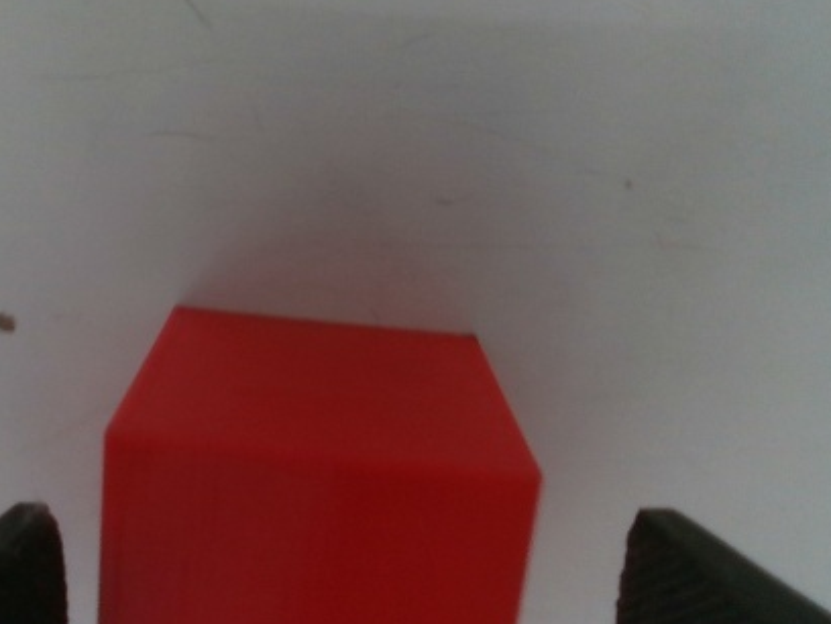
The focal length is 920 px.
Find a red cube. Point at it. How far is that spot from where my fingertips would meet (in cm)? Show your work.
Where the fingertips would meet: pixel (343, 573), depth ≈ 11.9 cm
Red cube: pixel (324, 474), depth ≈ 10.5 cm
Forward = object depth - fingertip depth = 10.5 - 11.9 = -1.4 cm
Right of the fingertips ≈ -0.3 cm
Down from the fingertips ≈ -1.5 cm
Distance = √(forward² + right² + down²) = √((-1.4)² + (-0.3)² + (-1.5)²) = 2.1 cm
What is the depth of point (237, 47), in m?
0.137
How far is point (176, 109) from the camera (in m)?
0.140
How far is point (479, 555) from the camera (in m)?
0.111
